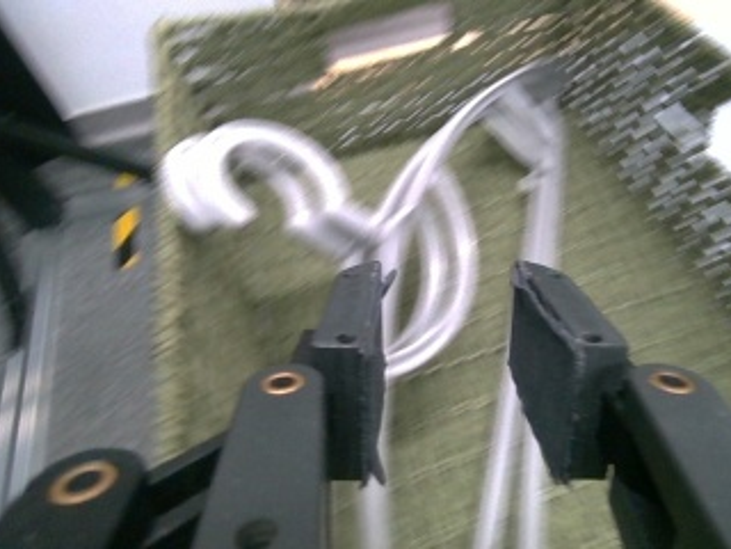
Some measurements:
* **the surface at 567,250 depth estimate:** 0.292 meters.
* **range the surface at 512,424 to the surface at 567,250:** 0.114 meters.
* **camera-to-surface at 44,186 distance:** 1.179 meters.
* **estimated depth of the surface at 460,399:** 0.251 meters.
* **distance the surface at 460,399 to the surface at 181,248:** 0.152 meters.
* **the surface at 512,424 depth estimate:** 0.241 meters.
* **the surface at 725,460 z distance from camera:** 0.052 meters.
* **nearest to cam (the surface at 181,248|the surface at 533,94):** The surface at 181,248.
